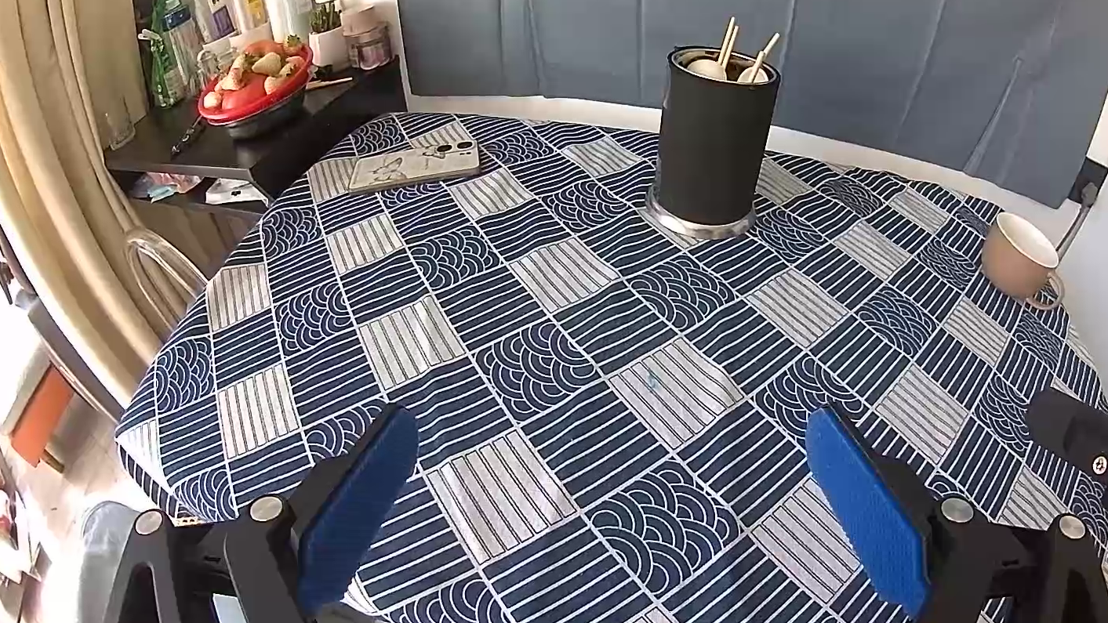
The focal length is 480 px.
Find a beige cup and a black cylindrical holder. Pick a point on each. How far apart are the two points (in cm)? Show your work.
Beige cup: pixel (1018, 258), depth ≈ 38.6 cm
Black cylindrical holder: pixel (713, 131), depth ≈ 40.1 cm
Difference across the image ≈ 37.1 cm
Depth difference = 40.1 − 38.6 = 1.5 cm
Straight-line distance = √(difference across the image² + depth difference²) = √(37.1² + 1.5²) = 37.1 cm
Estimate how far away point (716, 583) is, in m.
0.235
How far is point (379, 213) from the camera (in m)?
0.480
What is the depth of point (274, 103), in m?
0.465
